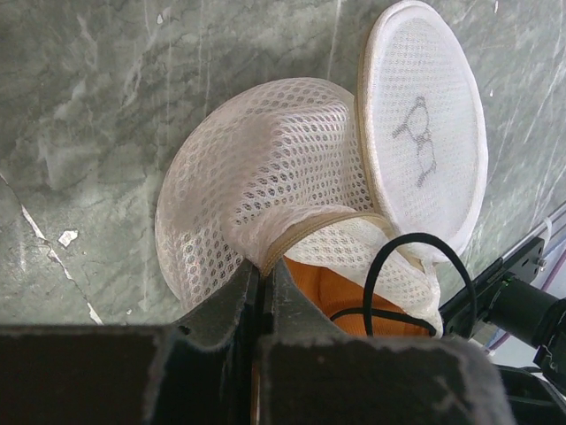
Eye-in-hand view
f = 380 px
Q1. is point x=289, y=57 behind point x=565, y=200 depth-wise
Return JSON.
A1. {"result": false}

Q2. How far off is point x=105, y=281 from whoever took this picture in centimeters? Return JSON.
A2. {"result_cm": 19.1}

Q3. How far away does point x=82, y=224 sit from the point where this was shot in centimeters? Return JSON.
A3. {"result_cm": 17.6}

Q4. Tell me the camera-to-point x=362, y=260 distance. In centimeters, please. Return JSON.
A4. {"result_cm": 18.1}

